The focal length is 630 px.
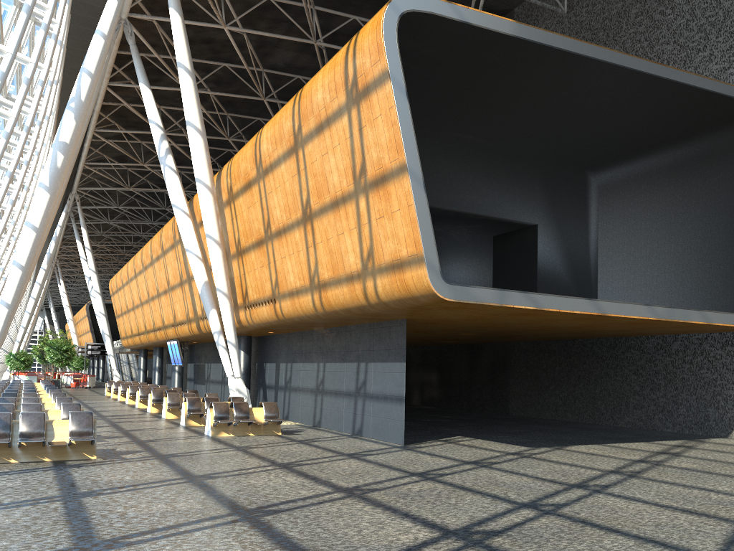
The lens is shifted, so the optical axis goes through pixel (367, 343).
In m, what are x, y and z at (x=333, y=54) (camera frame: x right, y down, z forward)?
(-1.70, -14.79, 32.26)

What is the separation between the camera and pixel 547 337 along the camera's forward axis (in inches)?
848

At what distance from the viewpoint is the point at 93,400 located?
31614mm

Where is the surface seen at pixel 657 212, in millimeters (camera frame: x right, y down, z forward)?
(9014, -4073, 19598)

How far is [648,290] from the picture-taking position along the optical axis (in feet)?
64.9

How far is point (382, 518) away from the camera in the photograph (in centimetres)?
754

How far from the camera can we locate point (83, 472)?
10317 mm

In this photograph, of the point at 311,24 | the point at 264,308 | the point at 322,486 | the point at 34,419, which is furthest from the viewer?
the point at 311,24

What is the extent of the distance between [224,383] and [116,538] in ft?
74.5

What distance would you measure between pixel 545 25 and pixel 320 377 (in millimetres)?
18288

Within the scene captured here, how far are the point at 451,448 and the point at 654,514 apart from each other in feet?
22.3

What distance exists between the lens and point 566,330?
17.9 meters

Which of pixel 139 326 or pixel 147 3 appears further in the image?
pixel 139 326

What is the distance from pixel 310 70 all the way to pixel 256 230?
65.1ft

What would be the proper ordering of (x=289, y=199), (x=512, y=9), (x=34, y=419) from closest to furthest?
(x=34, y=419), (x=289, y=199), (x=512, y=9)

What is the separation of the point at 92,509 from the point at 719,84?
16428 millimetres

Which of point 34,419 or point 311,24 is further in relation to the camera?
point 311,24

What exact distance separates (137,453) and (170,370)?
28030mm

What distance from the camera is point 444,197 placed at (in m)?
18.6

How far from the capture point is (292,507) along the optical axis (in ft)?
26.3

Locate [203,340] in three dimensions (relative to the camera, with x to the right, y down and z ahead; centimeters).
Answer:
(-766, -18, 2955)

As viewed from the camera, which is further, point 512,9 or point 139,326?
point 139,326

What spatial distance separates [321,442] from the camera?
15.4 meters
